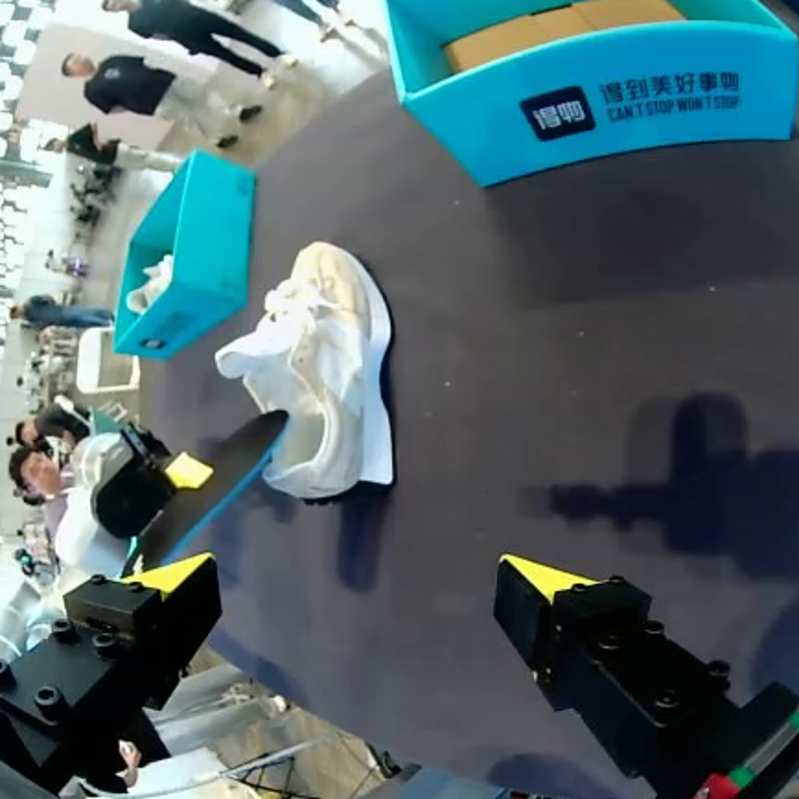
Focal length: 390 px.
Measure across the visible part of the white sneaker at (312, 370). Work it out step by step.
True span ≈ 15.6 cm
Edges: (221, 372), (380, 370)
Span in pixels = √((380 − 221)² + (372 − 370)²) = 159 px
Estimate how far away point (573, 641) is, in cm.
6.3
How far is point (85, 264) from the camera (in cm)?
521.6
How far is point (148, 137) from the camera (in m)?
4.467
